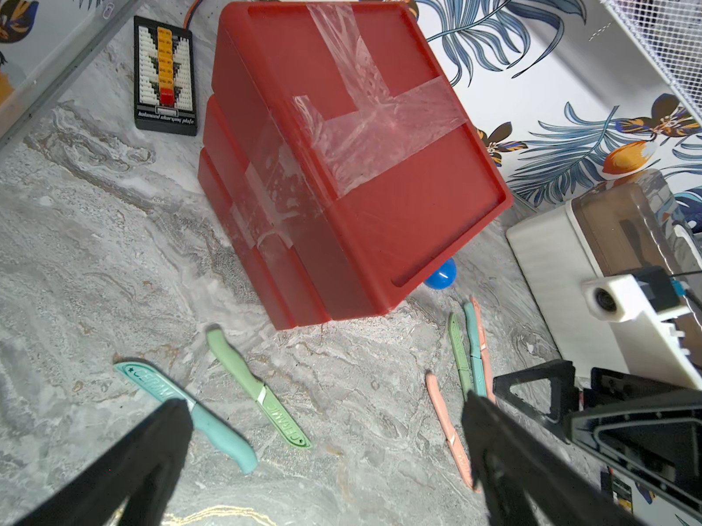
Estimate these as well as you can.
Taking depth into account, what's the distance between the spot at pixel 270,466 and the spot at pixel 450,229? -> 29.9 cm
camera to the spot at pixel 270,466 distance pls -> 32.6 cm
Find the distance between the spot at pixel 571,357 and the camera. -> 63.0 cm
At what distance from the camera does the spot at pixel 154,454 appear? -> 7.7 cm
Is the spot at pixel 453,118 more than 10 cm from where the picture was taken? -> yes
